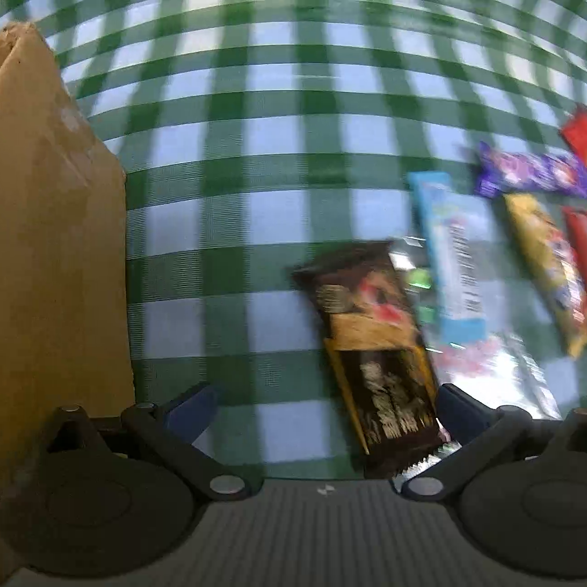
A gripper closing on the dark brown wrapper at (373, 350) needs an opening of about 46 mm.
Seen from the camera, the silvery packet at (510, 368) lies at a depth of 167 mm.
